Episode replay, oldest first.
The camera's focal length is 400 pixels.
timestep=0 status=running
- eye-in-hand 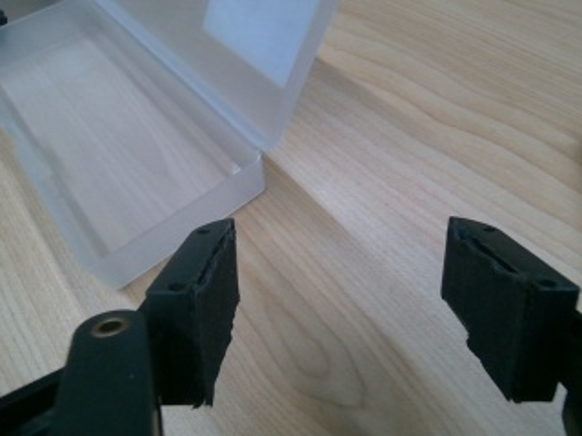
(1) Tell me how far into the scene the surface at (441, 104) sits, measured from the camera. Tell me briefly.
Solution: 18.0 cm from the camera.
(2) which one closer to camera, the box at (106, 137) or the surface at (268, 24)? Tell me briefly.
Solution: Should be the surface at (268, 24).
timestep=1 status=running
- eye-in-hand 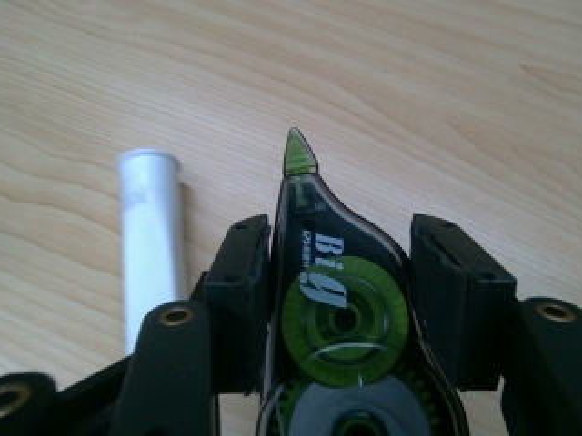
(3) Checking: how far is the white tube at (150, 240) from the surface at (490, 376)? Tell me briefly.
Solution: roughly 12.4 cm
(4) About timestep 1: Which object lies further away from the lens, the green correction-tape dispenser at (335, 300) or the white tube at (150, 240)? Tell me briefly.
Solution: The white tube, by depth.
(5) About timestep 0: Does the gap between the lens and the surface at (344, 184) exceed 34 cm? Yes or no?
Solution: no
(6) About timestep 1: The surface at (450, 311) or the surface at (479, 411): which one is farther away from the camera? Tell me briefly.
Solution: My answer is the surface at (479, 411).
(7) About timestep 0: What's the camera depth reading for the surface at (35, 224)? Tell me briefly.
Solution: The camera is 16.4 cm from the surface at (35, 224).
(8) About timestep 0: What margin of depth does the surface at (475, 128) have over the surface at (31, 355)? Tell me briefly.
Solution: Something like 3.7 cm.
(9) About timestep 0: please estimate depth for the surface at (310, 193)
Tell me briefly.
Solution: About 16.0 cm from the camera.
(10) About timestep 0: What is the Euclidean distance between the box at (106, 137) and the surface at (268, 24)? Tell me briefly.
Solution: It comes to 9.7 cm.
